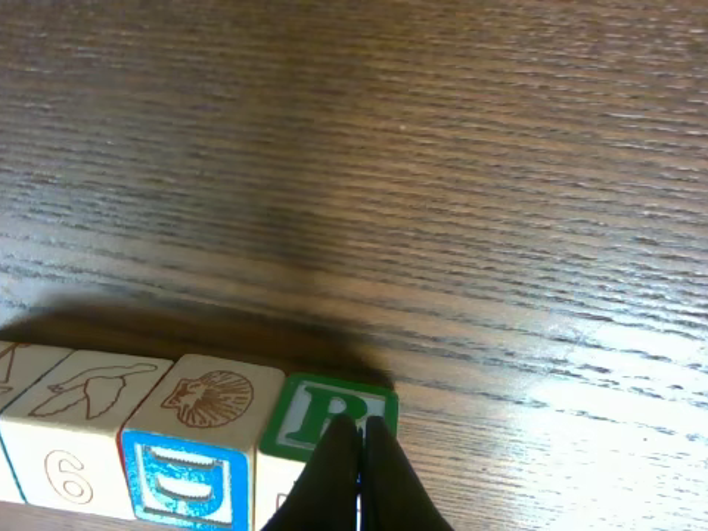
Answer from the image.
### How far would I have to move to get from the surface at <446, 115> to the surface at <570, 410> in a straight line?
roughly 8.1 cm

### Depth of the surface at <654, 145> from the viewer?
About 9.5 cm.

### What's the depth of the surface at <636, 398> in this frame?
The surface at <636, 398> sits about 11.7 cm away.

### Find the distance between the surface at <446, 115> and the camera.
It's 9.8 cm away.

### how far away is the surface at <654, 145> from the surface at <280, 195>
7.9 cm or so.

### what is distance of the surface at <280, 195> to the camera
The surface at <280, 195> sits about 11.0 cm away.

